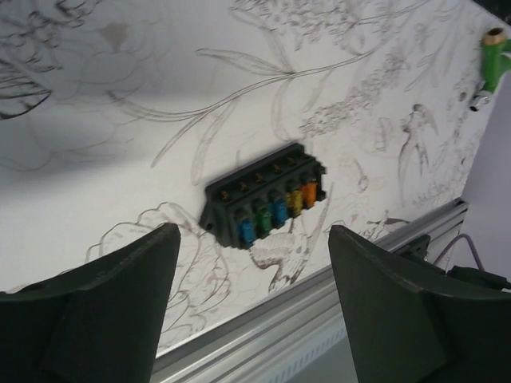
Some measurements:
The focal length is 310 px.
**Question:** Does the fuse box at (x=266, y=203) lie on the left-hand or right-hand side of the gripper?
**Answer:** Relative to the end effector, the fuse box at (x=266, y=203) falls on the right.

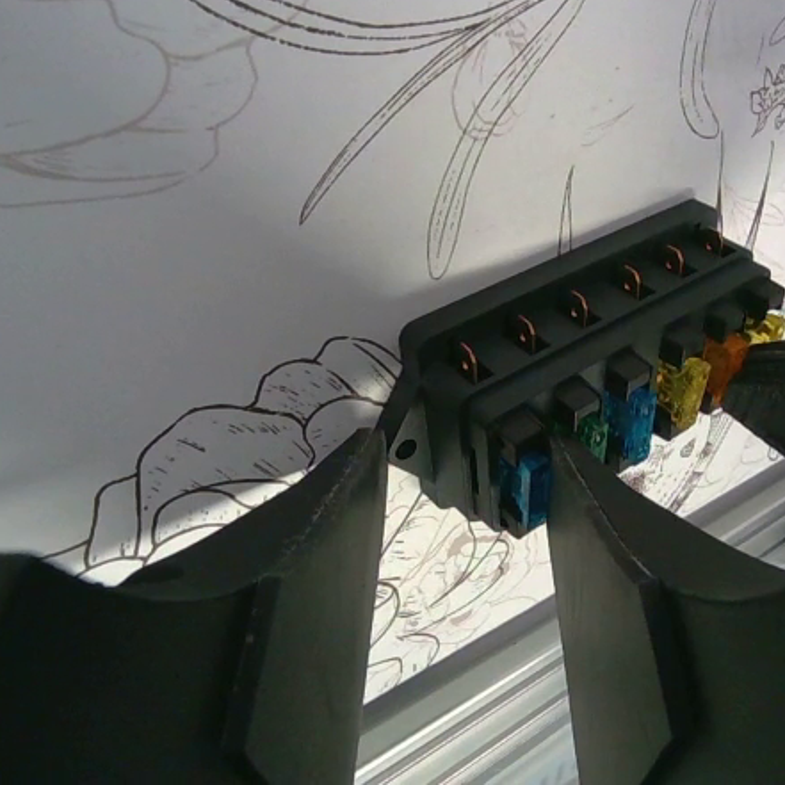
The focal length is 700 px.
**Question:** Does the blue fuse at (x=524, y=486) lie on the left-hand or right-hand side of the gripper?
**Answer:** Relative to the end effector, the blue fuse at (x=524, y=486) falls on the right.

